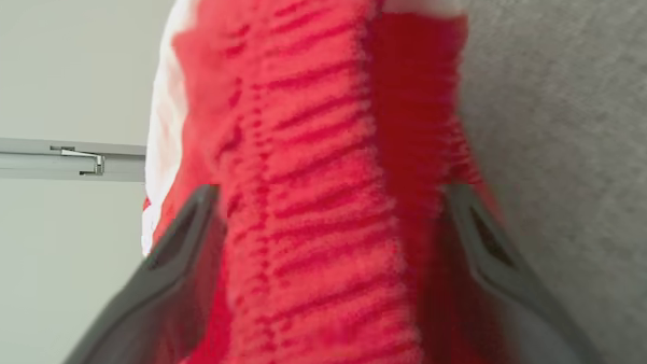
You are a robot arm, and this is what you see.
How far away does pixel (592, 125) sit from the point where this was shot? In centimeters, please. 8.4 centimeters
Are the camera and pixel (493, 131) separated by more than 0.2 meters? No
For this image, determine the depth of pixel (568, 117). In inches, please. 3.4 inches
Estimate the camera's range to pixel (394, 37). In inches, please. 3.5 inches
